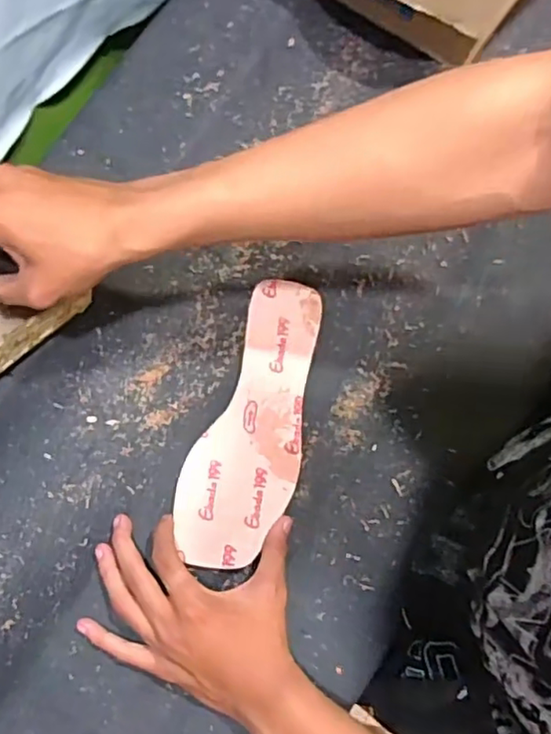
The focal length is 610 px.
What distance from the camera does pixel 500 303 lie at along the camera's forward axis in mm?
576

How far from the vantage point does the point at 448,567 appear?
0.457 m

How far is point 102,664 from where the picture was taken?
0.421 meters

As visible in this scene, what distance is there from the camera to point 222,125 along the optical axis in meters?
0.591

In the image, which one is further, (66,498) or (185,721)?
(66,498)

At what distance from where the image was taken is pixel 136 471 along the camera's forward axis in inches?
18.88

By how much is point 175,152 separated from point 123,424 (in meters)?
0.246

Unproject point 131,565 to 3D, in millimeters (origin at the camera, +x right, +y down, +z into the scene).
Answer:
(-108, 150, 426)

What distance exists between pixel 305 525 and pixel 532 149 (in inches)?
11.29

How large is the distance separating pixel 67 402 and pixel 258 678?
0.880ft

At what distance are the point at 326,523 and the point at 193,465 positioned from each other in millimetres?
116

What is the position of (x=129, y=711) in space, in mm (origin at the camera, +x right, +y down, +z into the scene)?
(-109, 261, 415)

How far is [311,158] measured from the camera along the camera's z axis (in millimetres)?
374

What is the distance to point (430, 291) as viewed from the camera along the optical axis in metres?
0.569

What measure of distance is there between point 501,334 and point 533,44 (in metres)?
0.298

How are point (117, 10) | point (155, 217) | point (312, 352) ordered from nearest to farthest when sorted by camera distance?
point (155, 217) < point (312, 352) < point (117, 10)

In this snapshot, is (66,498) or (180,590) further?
(66,498)

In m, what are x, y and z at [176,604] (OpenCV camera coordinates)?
(-0.069, 0.167, 0.399)

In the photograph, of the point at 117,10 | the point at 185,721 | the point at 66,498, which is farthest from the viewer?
the point at 117,10

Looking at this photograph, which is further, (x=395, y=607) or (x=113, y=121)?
(x=113, y=121)

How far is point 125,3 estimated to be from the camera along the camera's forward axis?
0.888m

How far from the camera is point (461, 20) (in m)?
0.573

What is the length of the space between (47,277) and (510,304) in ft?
1.282
